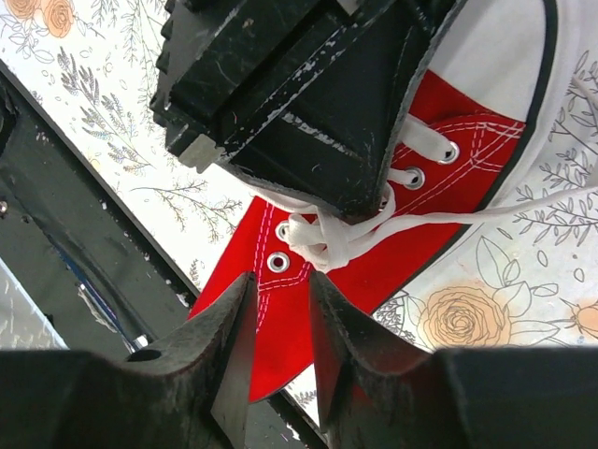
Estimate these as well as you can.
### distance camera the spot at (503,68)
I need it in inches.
5.5

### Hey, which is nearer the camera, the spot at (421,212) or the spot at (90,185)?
spot at (421,212)

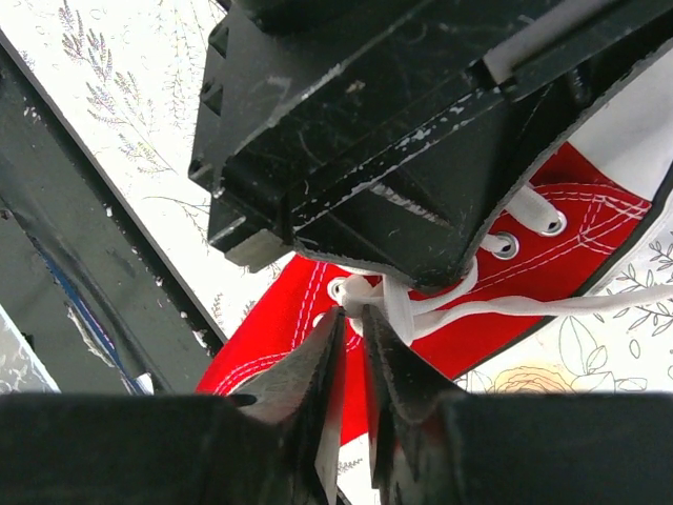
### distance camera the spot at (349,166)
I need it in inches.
3.0

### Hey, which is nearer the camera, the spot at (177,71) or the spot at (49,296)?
spot at (177,71)

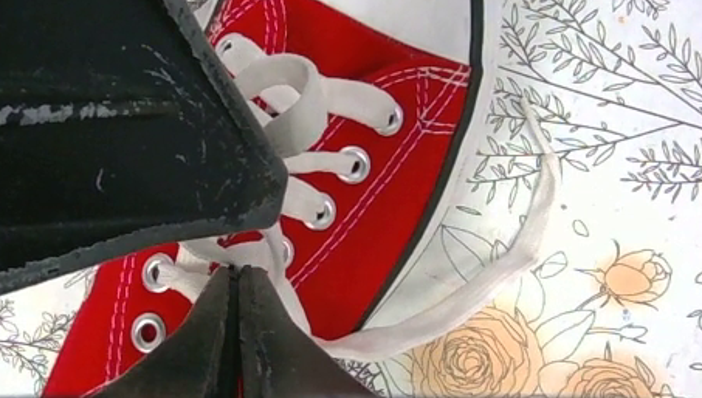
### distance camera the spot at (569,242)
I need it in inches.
8.8

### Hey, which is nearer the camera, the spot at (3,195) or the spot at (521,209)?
spot at (3,195)

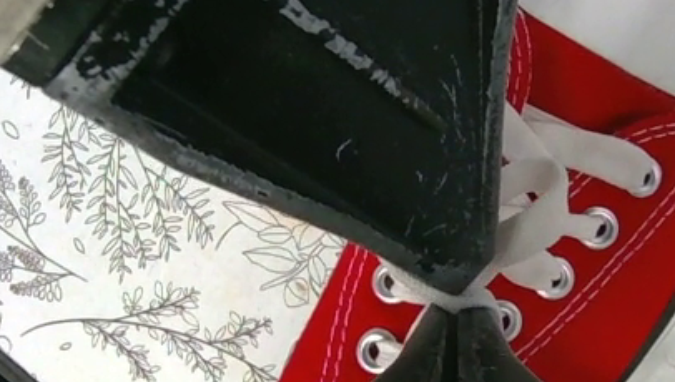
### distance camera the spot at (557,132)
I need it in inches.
6.5

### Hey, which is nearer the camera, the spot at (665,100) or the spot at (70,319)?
spot at (665,100)

